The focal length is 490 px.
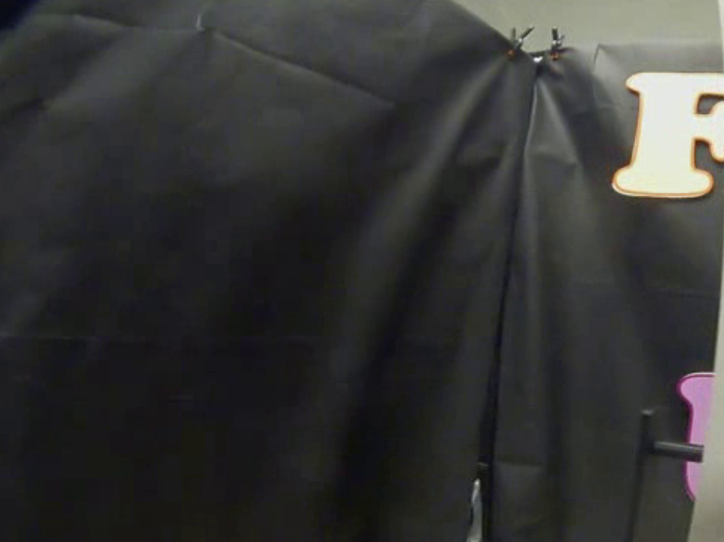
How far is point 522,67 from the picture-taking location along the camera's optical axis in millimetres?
880

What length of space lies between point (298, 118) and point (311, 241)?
16.5 centimetres

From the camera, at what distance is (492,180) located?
78.5 centimetres

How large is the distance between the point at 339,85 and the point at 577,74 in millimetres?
552

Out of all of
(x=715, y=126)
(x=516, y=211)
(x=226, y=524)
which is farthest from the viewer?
(x=516, y=211)

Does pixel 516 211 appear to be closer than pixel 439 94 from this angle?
No

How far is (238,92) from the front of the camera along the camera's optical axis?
1.604ft

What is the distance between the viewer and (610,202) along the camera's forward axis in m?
0.714

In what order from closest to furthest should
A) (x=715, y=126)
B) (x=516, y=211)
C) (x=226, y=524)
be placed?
(x=226, y=524), (x=715, y=126), (x=516, y=211)

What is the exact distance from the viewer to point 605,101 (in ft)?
2.524

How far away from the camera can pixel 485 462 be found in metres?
0.729

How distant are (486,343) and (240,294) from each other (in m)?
0.419

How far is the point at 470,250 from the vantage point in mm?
748

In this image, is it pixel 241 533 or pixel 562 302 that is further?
pixel 562 302

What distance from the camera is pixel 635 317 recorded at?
64.2 centimetres

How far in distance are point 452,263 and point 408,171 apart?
180mm

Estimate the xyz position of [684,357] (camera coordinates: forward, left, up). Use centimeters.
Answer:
(56.9, -46.9, -13.8)

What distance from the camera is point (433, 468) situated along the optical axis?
669 millimetres

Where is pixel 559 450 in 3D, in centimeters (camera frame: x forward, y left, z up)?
(68.9, -31.6, -34.3)

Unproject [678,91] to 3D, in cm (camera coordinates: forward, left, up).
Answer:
(64.5, -49.0, 38.9)

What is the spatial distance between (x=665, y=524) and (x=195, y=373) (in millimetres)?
719

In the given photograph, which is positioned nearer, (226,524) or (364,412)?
(226,524)

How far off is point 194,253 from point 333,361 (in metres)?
0.228
